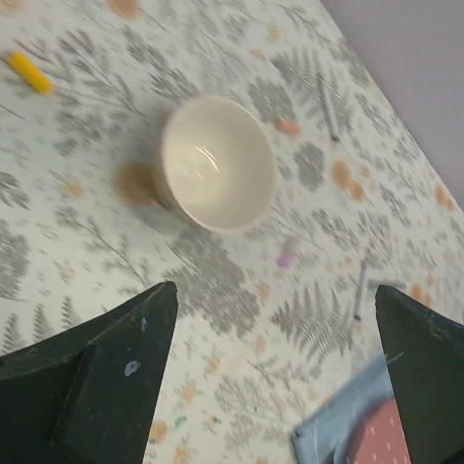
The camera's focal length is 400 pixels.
Relative to the purple cap @ x=288, y=252, the cream bowl @ x=217, y=163 is, in the camera's directions, 7 centimetres to the left, 9 centimetres up and 9 centimetres back.
Side of the gripper the yellow cap @ x=29, y=71 is on (as seen in the image): left
the yellow cap @ x=29, y=71 is the destination; in depth from the camera, the purple cap @ x=288, y=252 goes closer
